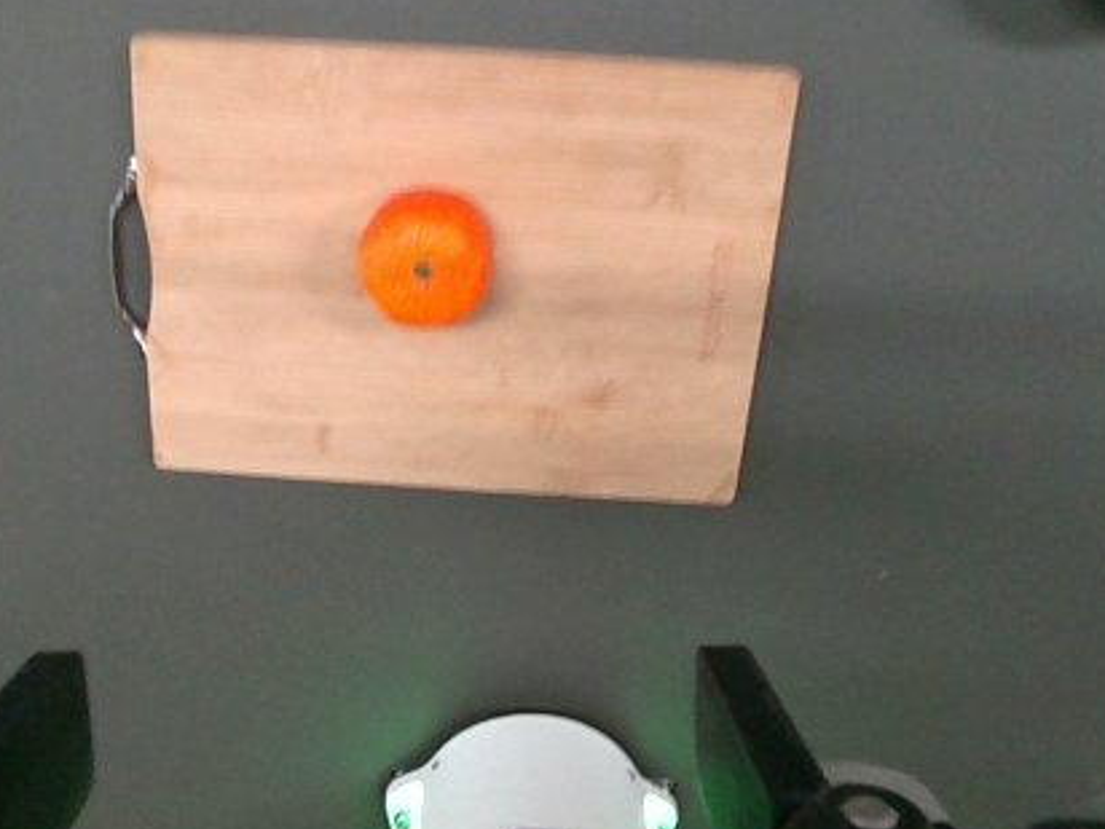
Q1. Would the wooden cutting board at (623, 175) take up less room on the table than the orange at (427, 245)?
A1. no

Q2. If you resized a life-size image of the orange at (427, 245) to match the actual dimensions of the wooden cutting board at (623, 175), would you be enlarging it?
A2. yes

